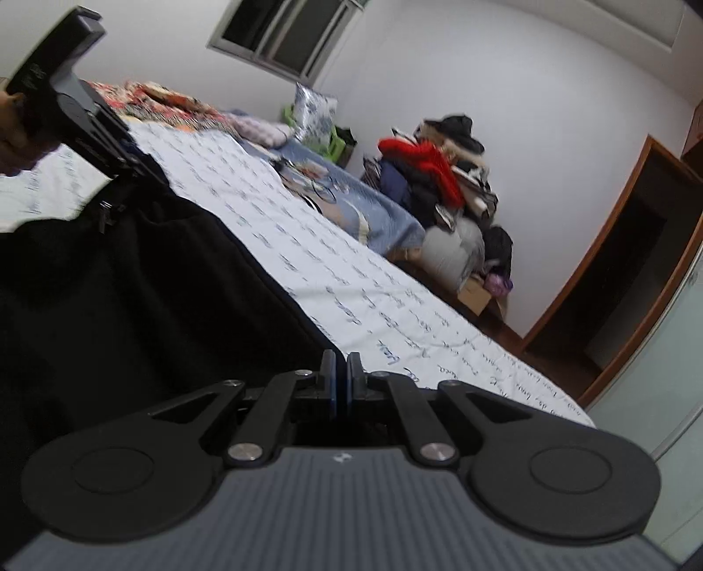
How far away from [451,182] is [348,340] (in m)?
1.93

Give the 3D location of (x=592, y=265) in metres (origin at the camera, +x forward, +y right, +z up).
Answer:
(1.997, 1.827, 0.182)

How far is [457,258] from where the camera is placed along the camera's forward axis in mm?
2054

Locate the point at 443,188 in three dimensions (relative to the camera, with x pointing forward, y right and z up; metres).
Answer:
(2.000, 0.591, 0.659)

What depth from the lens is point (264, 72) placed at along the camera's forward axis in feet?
7.23

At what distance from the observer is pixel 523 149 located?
2111mm

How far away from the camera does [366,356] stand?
35.8 cm

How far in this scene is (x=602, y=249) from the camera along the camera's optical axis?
193.5 cm

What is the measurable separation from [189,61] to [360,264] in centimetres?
234.1

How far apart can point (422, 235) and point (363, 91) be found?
224.1 cm

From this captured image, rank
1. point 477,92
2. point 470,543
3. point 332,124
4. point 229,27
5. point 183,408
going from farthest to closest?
point 332,124
point 477,92
point 229,27
point 183,408
point 470,543

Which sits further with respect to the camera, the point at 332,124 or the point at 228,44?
the point at 332,124

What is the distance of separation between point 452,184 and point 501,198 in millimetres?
547

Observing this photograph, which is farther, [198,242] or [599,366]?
[599,366]

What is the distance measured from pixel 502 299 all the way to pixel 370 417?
8.027ft

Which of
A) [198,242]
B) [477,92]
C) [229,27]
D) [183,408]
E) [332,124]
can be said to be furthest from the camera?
[332,124]

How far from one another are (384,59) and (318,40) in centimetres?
66.8

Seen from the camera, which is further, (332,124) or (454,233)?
(332,124)

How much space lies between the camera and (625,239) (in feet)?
6.79

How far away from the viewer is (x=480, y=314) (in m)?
2.26

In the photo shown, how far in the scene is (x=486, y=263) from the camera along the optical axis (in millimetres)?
2163

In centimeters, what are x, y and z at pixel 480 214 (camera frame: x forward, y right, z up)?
(211.6, 89.4, 52.5)

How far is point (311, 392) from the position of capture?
90mm
